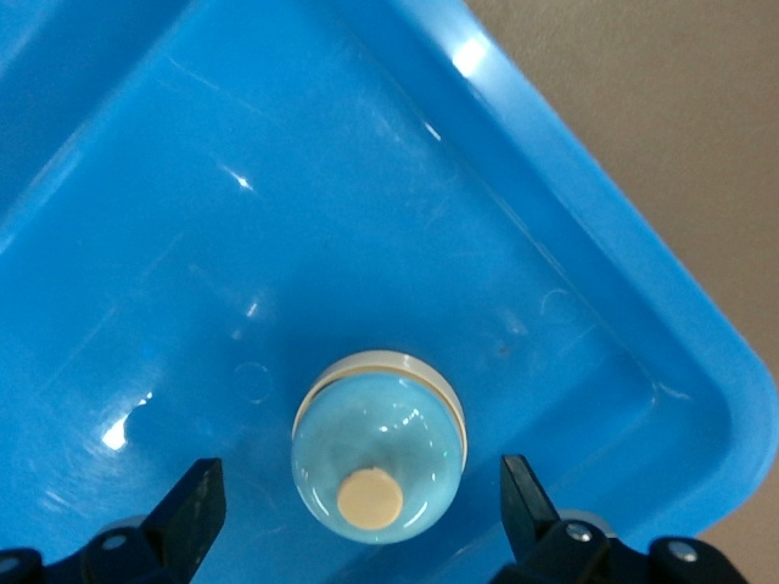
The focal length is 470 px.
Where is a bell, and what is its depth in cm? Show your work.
Position in the image: (380, 441)
Edges: (379, 351), (379, 544)
Apparent size = 544 - 351 = 193 px
Actual size ~ 6.4 cm
Distance from the camera = focal length * actual size / apparent size = 470 * 6.4 / 193 = 15.6 cm
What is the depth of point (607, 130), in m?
0.161
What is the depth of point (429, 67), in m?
0.137
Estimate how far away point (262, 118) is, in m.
0.165
